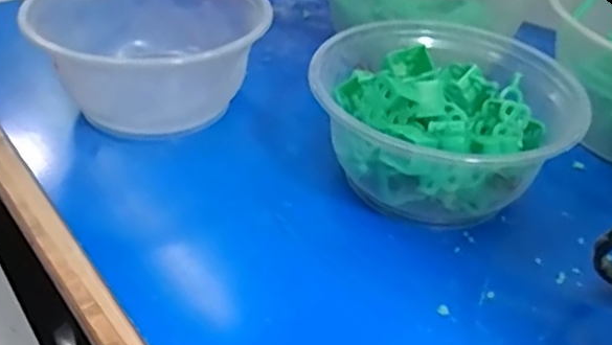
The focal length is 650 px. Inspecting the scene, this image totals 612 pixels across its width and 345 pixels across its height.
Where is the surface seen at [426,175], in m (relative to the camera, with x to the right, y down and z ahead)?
(0.056, 0.001, 0.304)

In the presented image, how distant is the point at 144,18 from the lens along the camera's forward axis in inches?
16.58

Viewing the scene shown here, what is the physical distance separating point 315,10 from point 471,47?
0.192 meters

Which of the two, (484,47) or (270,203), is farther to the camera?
(484,47)

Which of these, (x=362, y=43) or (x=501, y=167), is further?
(x=362, y=43)

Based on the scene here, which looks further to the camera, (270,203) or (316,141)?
(316,141)

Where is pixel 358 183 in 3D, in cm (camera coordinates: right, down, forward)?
(2.7, 0.6, 33.1)

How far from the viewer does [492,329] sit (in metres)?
0.278

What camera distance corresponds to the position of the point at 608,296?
297mm

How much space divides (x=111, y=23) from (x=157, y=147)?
95 mm

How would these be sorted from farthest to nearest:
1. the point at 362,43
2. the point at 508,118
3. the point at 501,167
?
1. the point at 362,43
2. the point at 508,118
3. the point at 501,167

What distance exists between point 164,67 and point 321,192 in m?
0.106

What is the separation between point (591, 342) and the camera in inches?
10.86

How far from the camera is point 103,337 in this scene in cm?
26.4

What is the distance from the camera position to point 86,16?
1.323 feet

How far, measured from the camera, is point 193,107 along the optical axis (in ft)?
1.213

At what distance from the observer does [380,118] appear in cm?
30.9

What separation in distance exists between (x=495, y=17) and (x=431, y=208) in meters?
0.167

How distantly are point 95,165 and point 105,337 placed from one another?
0.142 meters

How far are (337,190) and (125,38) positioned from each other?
176mm

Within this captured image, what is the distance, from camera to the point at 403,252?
1.031ft

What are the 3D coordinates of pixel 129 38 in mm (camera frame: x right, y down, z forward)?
(-113, -86, 417)

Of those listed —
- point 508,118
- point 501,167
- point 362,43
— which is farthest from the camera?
point 362,43
